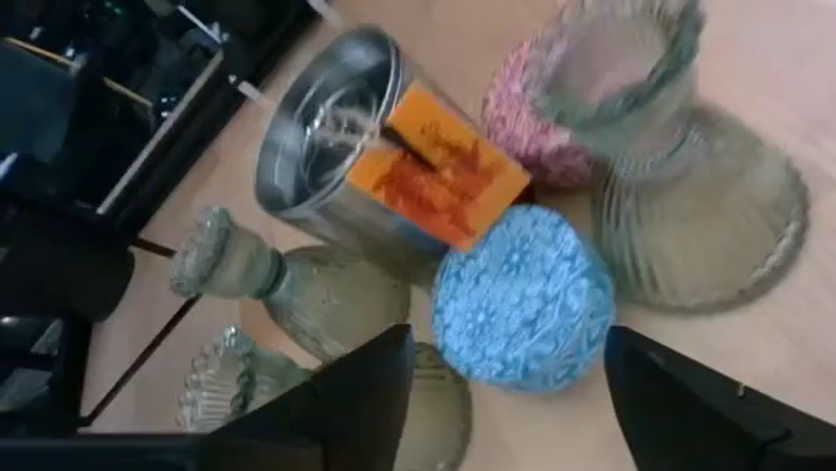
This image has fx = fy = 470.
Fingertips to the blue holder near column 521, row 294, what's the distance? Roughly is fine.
That's about 0.04 meters.
